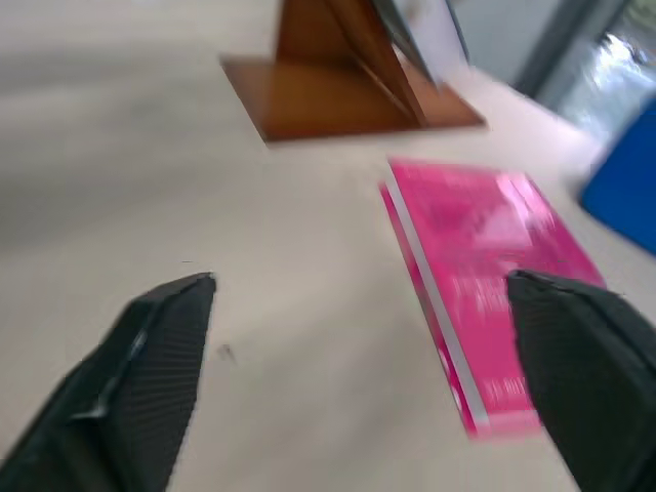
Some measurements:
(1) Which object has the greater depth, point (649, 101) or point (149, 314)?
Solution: Point (649, 101).
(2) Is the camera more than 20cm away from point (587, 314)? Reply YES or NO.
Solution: NO.
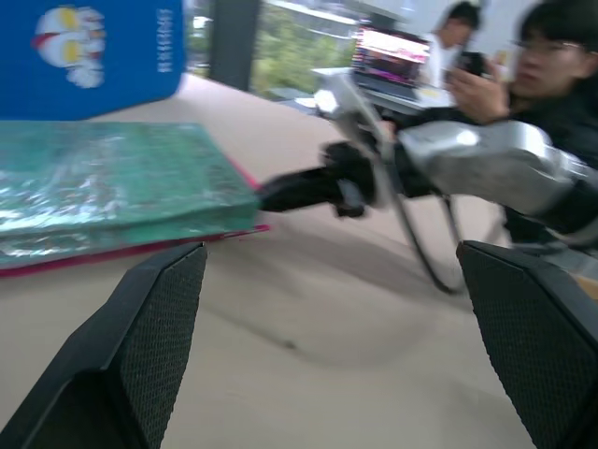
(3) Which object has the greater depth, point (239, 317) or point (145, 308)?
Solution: Point (239, 317).
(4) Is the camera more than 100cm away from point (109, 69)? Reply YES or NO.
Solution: NO.
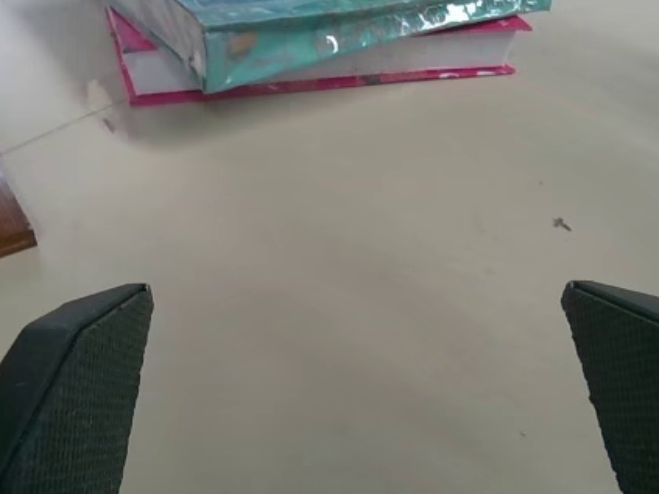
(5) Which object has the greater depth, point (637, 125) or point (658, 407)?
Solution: Point (637, 125).
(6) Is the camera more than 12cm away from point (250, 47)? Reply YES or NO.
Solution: YES.
